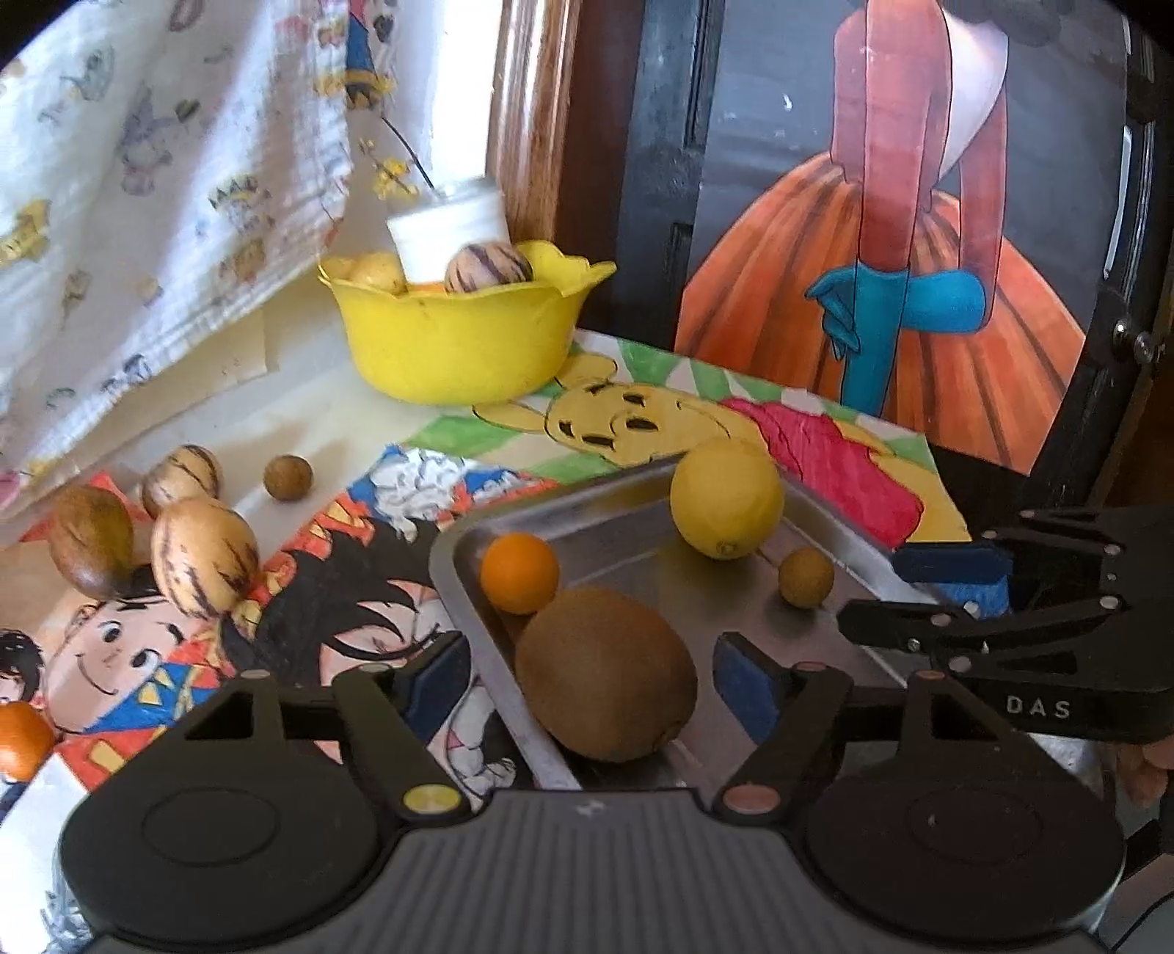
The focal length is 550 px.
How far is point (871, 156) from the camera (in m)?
0.503
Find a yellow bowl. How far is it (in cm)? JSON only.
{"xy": [491, 346], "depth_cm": 33.1}
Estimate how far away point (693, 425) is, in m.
0.406
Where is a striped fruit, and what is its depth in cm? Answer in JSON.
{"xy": [478, 266], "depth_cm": 28.9}
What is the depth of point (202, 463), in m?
0.235
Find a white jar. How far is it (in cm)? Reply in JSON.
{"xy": [462, 213], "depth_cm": 30.5}
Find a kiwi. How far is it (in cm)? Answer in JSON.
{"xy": [605, 674], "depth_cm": 15.7}
